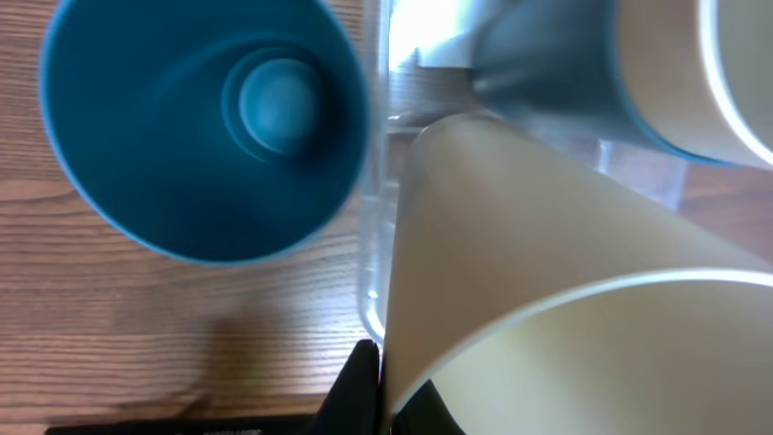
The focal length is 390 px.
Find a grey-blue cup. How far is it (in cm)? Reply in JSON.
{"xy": [205, 91], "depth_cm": 20.7}
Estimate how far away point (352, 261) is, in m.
0.305
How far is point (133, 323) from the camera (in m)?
0.301
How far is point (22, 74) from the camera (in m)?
0.246
